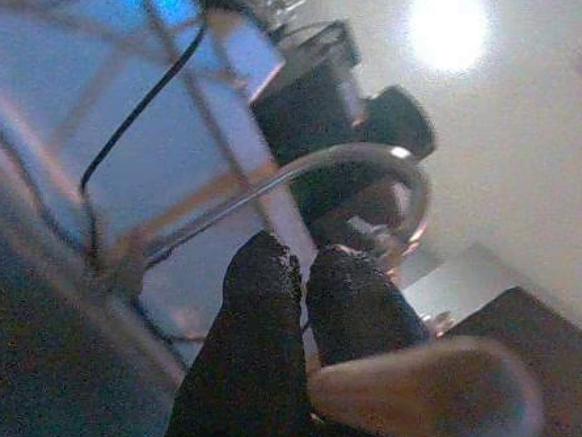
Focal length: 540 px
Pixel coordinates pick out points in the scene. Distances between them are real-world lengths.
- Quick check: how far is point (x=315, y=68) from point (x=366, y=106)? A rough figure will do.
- The distance is about 9 cm.
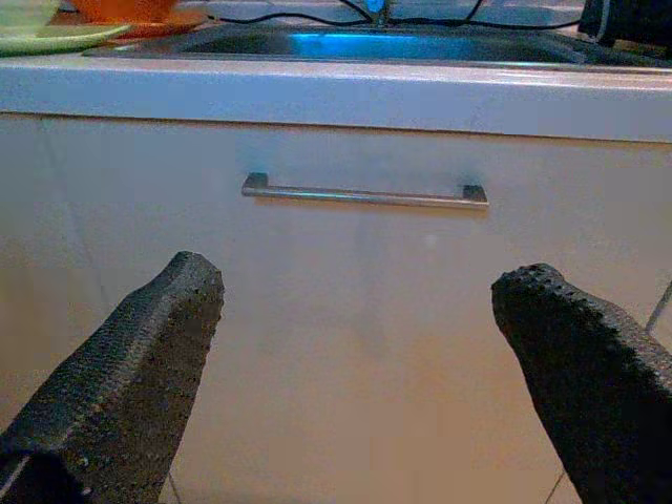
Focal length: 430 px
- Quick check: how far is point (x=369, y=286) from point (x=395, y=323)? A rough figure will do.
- The distance is about 5 cm.
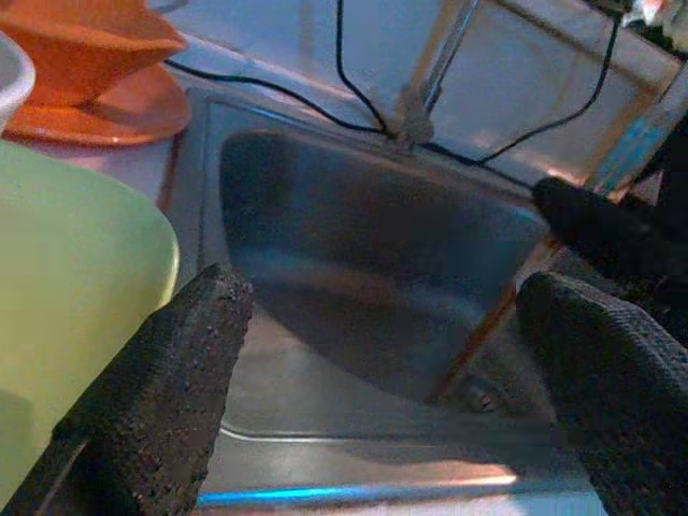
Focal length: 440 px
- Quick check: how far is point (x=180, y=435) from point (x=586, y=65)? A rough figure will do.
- The distance is about 65 cm.
